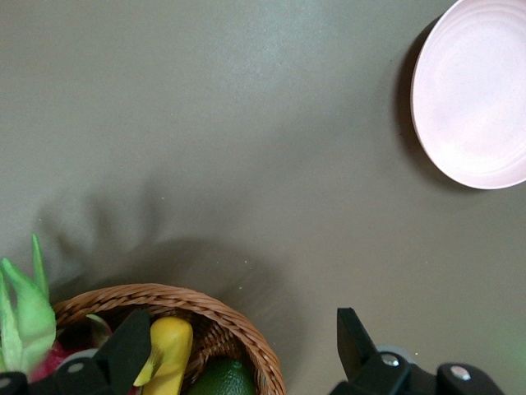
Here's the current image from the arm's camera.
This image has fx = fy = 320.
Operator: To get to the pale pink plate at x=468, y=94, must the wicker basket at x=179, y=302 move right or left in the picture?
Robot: Right.
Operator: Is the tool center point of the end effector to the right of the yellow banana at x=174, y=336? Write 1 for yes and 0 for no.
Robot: 1
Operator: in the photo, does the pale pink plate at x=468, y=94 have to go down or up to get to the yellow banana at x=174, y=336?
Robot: Down.
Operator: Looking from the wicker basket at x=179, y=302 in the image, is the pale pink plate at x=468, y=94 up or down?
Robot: Up.
